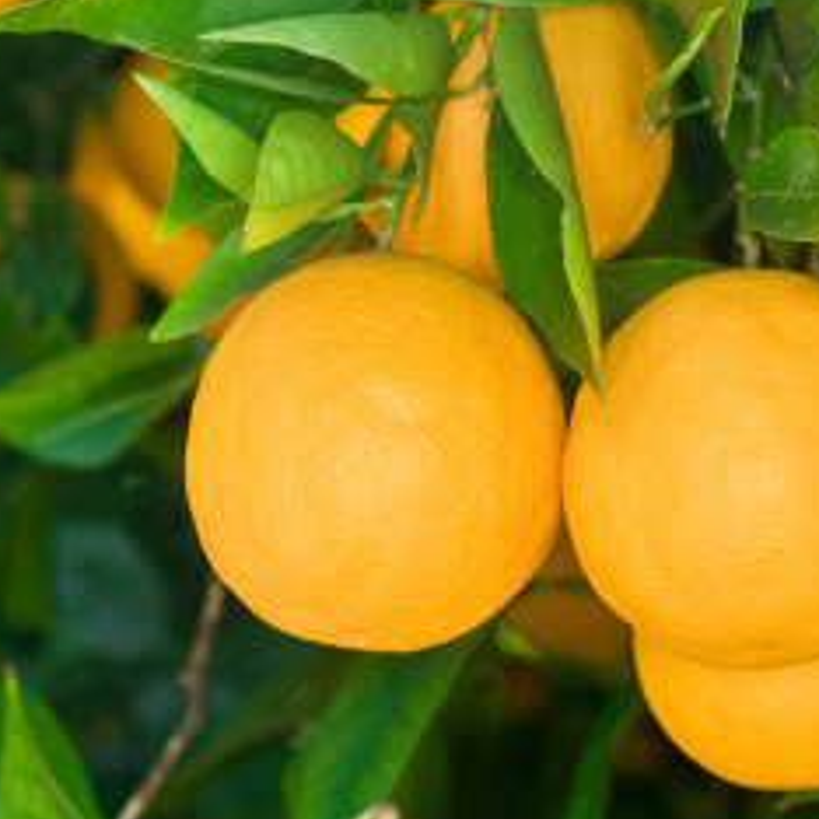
Along the camera's viewing axis, the orange at column 376, row 453 is 56.4 centimeters out.
The distance from the stem at column 183, row 726 to the orange at column 376, row 453 is 19.0 centimeters.
The distance separating the surface at column 362, row 610 and the surface at column 736, row 383 is roughly 8.1 centimeters.
The segment joining the surface at column 54, row 138 and the surface at column 456, row 390 has a length of 38.1 centimeters.
Along the camera's viewing axis, the stem at column 183, row 726 is 73.1 centimeters out.
Of the surface at column 54, row 138 and the surface at column 362, row 610, the one farther from the camera is the surface at column 54, row 138.
